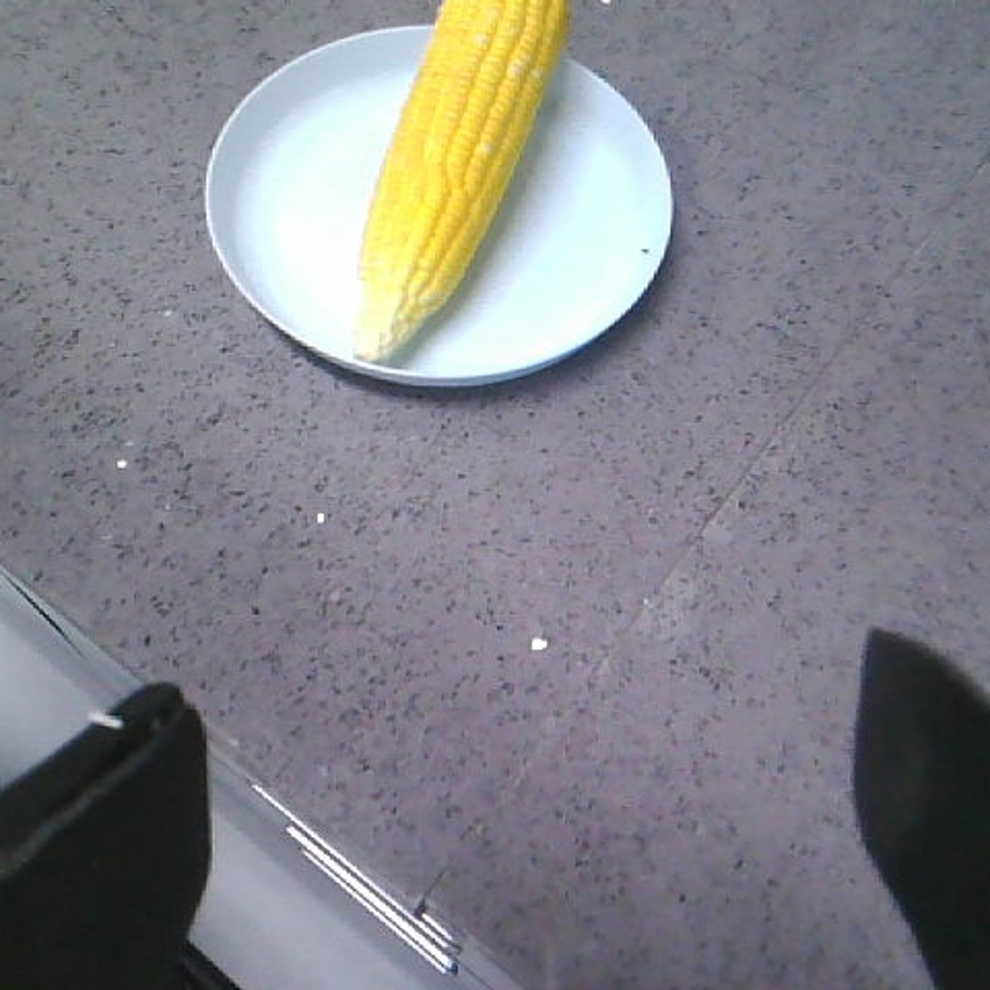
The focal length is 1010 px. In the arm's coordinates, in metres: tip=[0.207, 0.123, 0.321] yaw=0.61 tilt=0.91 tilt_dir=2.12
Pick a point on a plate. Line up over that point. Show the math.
Plate: at (578, 229)
Where the gripper would land: (495, 961)
Offset right in the picture ~ 0.033 m
Offset up in the picture ~ 0.272 m
Picture right, in the arm's axes = (cos(yaw), sin(yaw)) = (cos(0.61), sin(0.61)) = (0.820, 0.573)
Picture up, in the arm's axes = (-sin(yaw), cos(yaw)) = (-0.573, 0.820)
Move = offset right * picture right + offset up * picture up = 0.033 * (0.820, 0.573) + 0.272 * (-0.573, 0.820) = (-0.129, 0.242) m
Goal = tip + move = (0.207, 0.123) + (-0.129, 0.242) = (0.078, 0.365) m
Distance to move = sqrt((-0.129)**2 + 0.242**2) = 0.274 m
Lined up before the move (within 0.02 m)? 0.274 >= 0.02, so no
